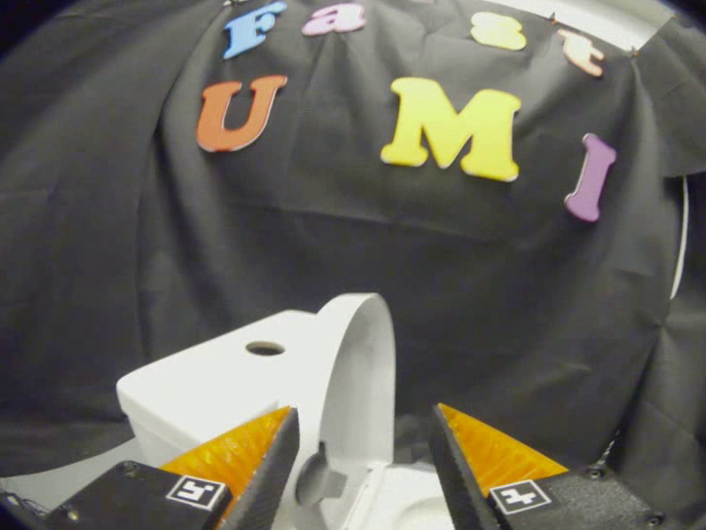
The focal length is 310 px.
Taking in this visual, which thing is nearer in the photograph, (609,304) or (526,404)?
(609,304)

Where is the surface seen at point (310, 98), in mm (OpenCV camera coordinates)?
(-147, -622, 876)

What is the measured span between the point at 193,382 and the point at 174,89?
1.18m

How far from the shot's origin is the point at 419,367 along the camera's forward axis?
3.169 feet

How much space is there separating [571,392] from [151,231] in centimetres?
162.0

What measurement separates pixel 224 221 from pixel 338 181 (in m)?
0.41

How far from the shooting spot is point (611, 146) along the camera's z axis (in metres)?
0.68

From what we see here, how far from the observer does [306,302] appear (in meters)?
1.01

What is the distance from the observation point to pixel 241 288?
1006 mm

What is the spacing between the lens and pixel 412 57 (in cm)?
78.4

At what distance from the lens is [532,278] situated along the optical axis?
0.84m

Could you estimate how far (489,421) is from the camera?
0.92 meters

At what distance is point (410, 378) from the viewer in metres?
0.98

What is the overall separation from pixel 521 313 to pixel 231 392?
888mm

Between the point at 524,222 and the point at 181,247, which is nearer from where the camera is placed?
the point at 524,222

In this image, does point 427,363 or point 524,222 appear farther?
point 427,363

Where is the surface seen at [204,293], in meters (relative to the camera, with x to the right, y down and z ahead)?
(-0.528, 0.107, 1.024)
